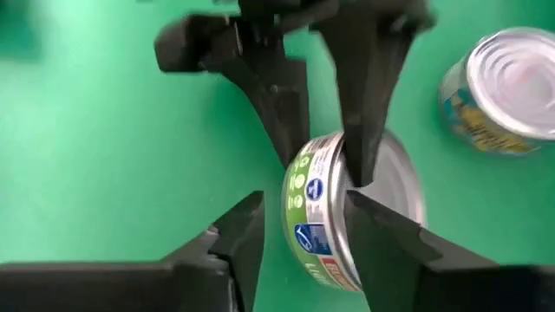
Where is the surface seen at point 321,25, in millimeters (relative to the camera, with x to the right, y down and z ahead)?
(18, -53, 115)

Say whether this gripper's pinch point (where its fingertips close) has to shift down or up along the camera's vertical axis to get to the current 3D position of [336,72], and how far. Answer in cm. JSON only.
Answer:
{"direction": "up", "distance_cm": 5.3}

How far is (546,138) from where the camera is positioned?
169mm

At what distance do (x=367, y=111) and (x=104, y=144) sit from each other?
0.617ft

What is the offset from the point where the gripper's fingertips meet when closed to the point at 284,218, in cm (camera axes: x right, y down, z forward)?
(-0.7, 1.1, 2.4)

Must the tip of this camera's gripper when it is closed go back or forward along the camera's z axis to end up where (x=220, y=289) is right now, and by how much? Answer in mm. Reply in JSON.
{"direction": "back", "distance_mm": 56}

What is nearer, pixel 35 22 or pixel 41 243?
pixel 41 243

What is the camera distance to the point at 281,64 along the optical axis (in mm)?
155

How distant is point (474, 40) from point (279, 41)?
7.19 inches

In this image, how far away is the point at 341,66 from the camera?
0.12 m

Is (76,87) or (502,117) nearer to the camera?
(502,117)

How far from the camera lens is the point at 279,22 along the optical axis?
0.453 feet

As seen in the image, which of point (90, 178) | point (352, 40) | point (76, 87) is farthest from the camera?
point (76, 87)

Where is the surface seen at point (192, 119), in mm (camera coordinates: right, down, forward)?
(-63, -27, 213)

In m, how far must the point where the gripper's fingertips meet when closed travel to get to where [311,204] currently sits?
0.01

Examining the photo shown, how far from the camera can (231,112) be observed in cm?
21.4

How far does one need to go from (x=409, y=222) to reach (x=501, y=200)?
163mm

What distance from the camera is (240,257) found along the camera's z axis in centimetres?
6.7

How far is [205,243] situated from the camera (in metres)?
0.07

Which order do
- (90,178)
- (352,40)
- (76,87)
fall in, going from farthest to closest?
(76,87) → (90,178) → (352,40)

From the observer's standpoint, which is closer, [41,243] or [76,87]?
[41,243]

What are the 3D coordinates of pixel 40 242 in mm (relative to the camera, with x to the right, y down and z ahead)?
(-157, 58, 185)

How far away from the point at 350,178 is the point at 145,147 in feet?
0.50

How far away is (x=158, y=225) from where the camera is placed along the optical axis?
0.19 m

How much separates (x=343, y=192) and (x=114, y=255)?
0.16m

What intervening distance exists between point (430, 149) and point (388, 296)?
6.22 inches

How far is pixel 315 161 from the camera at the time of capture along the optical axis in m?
0.13
